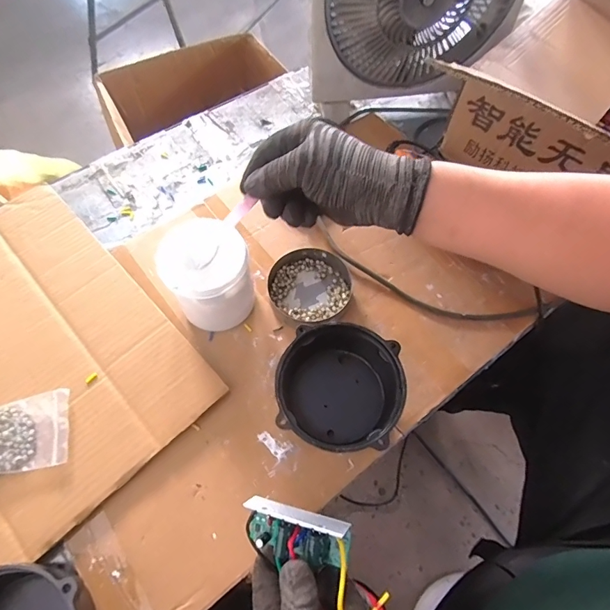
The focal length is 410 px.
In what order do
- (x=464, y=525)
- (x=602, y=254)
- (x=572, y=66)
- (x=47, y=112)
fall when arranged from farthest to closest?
(x=47, y=112) → (x=464, y=525) → (x=572, y=66) → (x=602, y=254)

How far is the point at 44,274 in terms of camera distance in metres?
0.53

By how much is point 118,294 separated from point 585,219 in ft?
1.63

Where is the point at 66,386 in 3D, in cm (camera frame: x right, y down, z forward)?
(-26.9, 9.2, 46.1)

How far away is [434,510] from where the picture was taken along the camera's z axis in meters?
0.91

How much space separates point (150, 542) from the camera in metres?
0.40

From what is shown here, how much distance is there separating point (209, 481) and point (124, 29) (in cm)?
201.4

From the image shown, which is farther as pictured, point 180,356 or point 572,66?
point 572,66

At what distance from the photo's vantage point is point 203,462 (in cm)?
43.6

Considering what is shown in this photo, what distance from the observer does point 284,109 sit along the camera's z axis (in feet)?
2.31

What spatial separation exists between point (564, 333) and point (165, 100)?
102.5cm

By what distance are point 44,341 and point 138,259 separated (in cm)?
15.3

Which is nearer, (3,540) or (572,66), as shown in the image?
(3,540)

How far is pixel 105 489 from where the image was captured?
417mm

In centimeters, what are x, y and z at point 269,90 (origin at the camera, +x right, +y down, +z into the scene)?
(-6.3, -38.3, 72.8)

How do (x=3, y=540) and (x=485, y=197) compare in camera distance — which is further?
(x=3, y=540)

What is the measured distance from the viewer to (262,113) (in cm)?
70.5

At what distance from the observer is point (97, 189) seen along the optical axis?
630mm

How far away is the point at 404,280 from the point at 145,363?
1.122ft

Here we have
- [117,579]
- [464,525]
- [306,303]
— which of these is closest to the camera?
[117,579]

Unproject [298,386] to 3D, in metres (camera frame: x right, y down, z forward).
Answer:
(-0.007, 0.092, 0.456)

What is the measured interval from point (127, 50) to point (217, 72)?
950mm

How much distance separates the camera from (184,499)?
1.380ft
